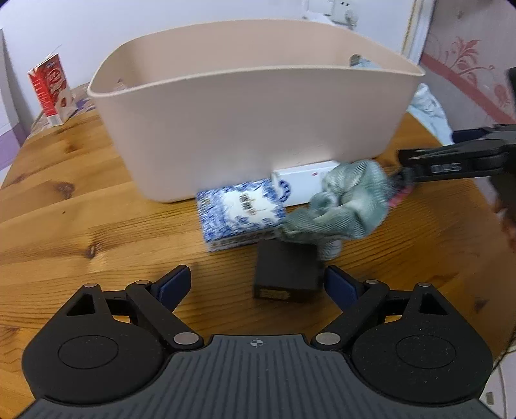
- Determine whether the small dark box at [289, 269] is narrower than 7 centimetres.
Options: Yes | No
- Yes
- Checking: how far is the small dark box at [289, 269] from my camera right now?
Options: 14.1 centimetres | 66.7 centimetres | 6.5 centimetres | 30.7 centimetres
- 14.1 centimetres
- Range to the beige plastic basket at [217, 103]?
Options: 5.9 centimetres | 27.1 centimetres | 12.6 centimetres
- 12.6 centimetres
